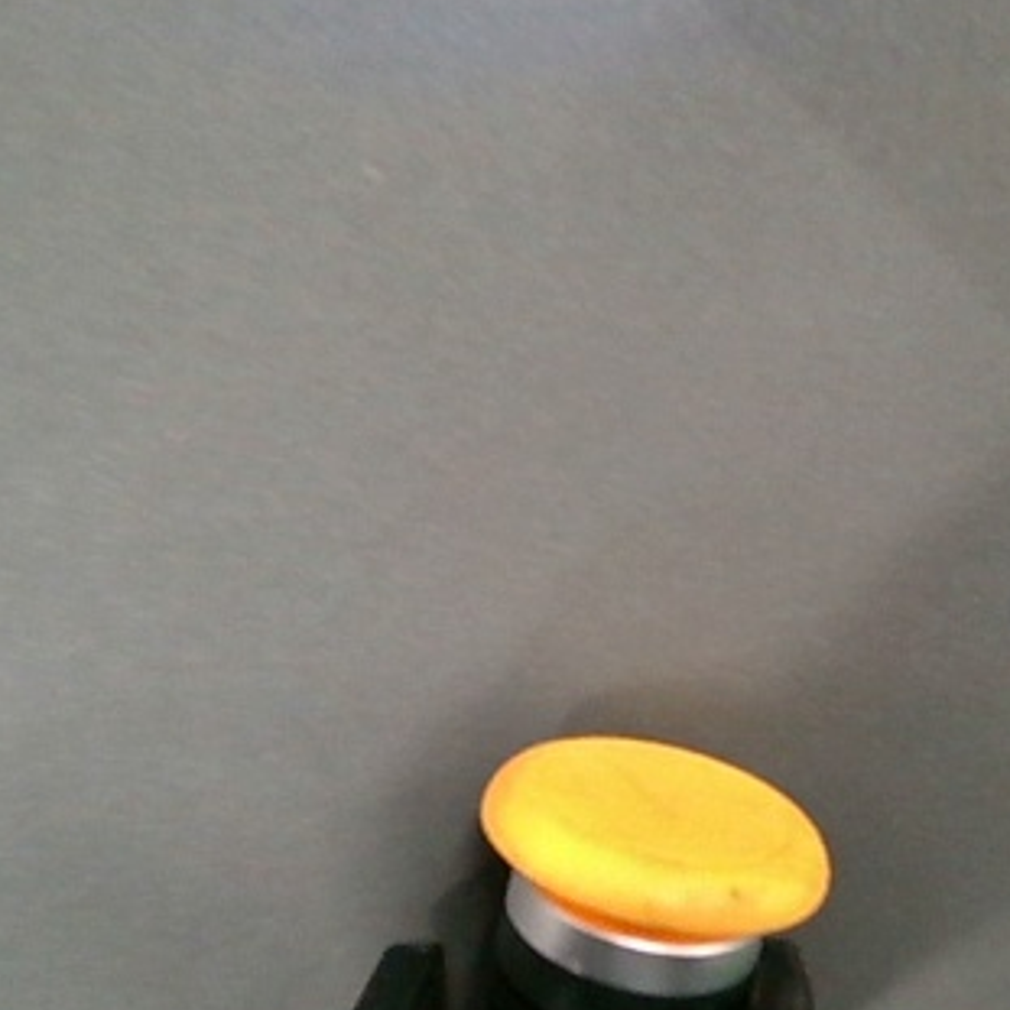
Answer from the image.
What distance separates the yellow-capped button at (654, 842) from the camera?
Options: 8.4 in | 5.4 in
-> 5.4 in
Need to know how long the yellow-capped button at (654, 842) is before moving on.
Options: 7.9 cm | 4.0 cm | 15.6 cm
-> 4.0 cm
